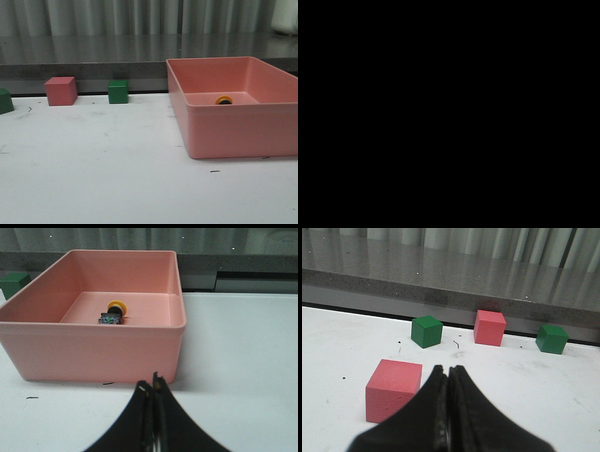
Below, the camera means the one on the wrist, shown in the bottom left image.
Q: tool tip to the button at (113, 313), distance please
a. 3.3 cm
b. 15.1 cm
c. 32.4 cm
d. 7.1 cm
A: c. 32.4 cm
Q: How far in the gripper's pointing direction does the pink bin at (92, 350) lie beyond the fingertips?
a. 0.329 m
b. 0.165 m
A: b. 0.165 m
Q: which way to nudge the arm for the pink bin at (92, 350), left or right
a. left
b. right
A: a. left
